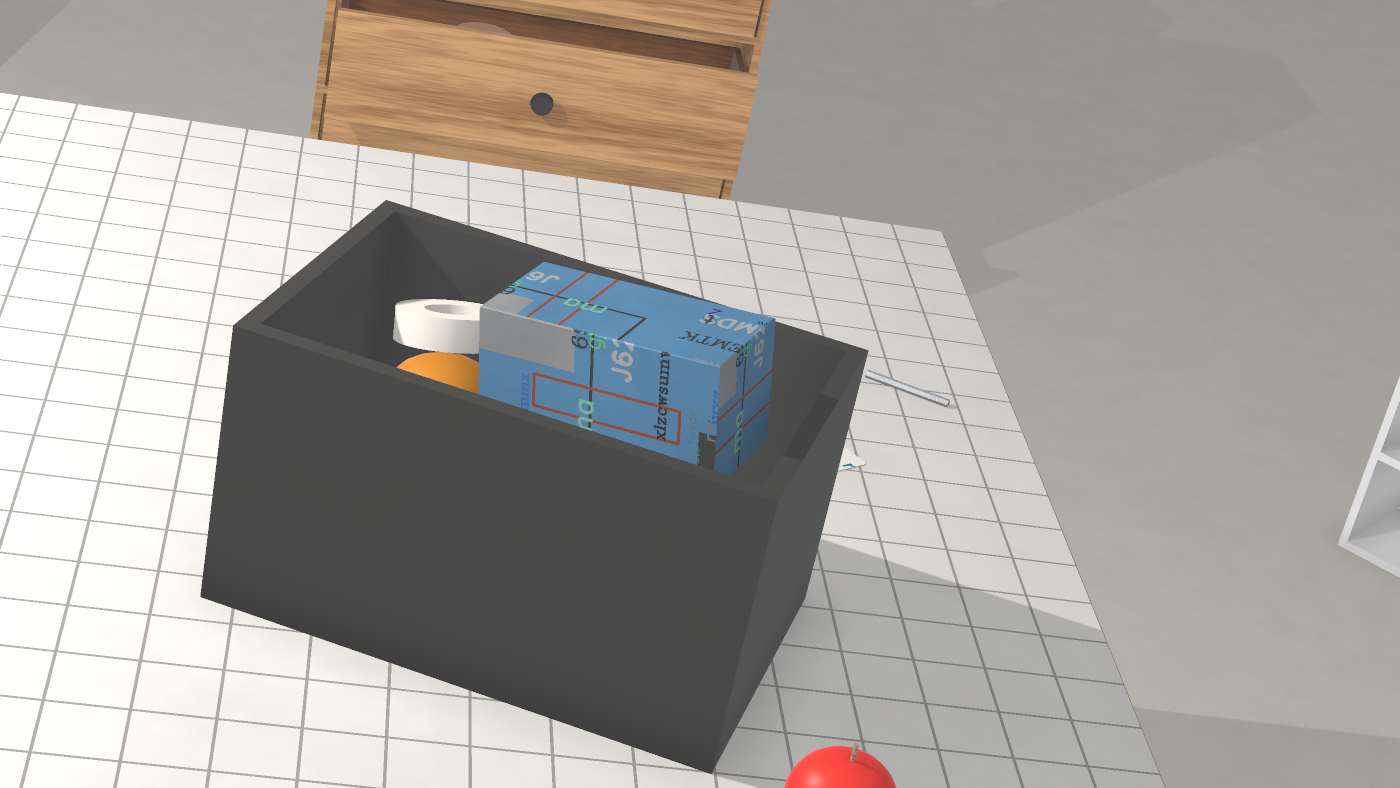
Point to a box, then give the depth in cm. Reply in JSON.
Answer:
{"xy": [631, 363], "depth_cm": 128.2}

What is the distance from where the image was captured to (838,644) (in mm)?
1446

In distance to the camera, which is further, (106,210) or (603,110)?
(603,110)

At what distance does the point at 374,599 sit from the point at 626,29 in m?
1.920

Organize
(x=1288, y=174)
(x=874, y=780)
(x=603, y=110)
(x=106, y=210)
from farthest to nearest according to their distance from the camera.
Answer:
(x=1288, y=174)
(x=603, y=110)
(x=106, y=210)
(x=874, y=780)

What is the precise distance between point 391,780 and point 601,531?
0.165 metres

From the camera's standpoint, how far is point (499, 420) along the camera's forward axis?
1260 millimetres

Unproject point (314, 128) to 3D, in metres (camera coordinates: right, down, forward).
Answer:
(-0.472, -0.325, 3.026)

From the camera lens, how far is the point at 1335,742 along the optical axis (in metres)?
2.720

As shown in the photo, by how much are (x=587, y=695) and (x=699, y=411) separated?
167 millimetres

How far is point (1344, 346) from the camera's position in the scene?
145.64 inches

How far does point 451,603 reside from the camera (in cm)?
131.4

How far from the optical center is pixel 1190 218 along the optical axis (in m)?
4.042

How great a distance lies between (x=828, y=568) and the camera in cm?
152.0

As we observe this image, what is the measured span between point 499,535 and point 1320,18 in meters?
4.272

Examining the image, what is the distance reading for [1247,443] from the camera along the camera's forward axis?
3341 millimetres

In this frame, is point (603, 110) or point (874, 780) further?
point (603, 110)

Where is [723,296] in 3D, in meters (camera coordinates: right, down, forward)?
(0.017, -0.073, 1.837)
